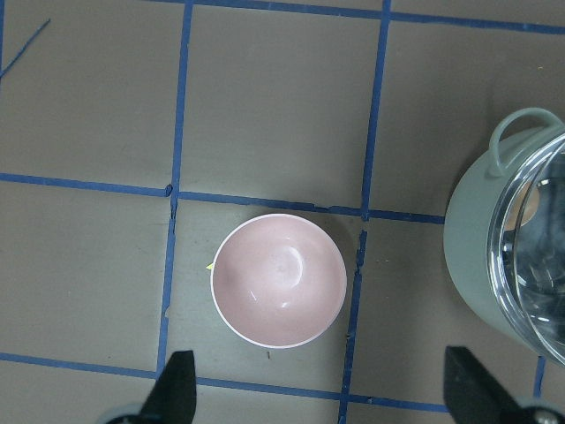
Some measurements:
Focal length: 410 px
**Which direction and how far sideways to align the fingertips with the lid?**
26.8 cm to the right.

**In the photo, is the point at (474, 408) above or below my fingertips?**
Below.

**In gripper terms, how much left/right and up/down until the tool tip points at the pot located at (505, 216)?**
19.0 cm to the right, 3.1 cm up.

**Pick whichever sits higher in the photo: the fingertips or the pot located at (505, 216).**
The pot located at (505, 216).

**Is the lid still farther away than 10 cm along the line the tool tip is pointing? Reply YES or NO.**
YES.

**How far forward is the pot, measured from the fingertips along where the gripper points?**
21.9 cm.

